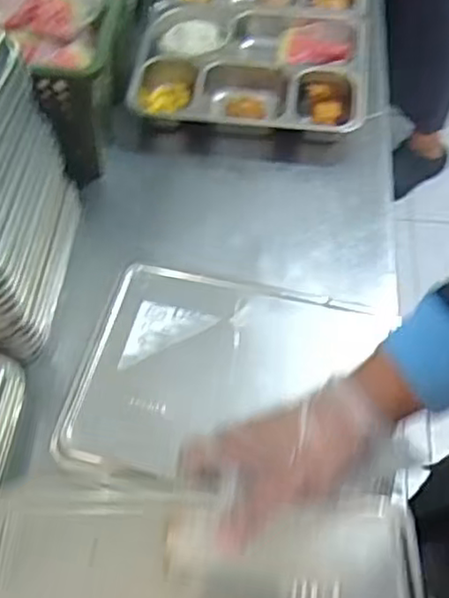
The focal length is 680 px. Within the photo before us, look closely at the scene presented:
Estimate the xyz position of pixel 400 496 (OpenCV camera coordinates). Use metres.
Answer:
(0.112, 0.127, 0.447)

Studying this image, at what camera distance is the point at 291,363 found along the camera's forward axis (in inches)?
24.53

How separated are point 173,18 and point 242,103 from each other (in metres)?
0.183

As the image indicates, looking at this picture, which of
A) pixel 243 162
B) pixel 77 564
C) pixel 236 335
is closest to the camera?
pixel 77 564

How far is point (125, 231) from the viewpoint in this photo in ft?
2.509

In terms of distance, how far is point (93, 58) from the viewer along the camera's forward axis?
0.708 metres

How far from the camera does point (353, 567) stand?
17.00 inches

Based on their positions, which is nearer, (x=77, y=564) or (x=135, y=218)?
(x=77, y=564)

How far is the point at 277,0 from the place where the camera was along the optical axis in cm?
97.5

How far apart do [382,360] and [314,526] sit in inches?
4.52

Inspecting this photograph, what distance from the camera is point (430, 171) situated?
187.8cm

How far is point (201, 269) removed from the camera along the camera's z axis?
74.1cm

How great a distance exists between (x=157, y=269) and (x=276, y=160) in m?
0.250

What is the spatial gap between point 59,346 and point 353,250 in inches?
13.09

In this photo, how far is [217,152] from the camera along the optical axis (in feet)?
2.751

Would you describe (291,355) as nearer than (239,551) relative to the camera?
No

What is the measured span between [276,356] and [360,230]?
0.720ft

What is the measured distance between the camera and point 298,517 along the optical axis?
437 mm

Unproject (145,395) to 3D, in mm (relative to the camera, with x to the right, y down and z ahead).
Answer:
(-69, 84, 585)

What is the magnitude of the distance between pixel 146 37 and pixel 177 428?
588mm

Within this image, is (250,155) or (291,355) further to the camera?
(250,155)

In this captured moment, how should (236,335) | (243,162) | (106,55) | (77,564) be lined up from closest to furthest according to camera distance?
(77,564)
(236,335)
(106,55)
(243,162)

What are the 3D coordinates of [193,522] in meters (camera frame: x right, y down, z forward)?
(-0.020, 0.143, 0.432)
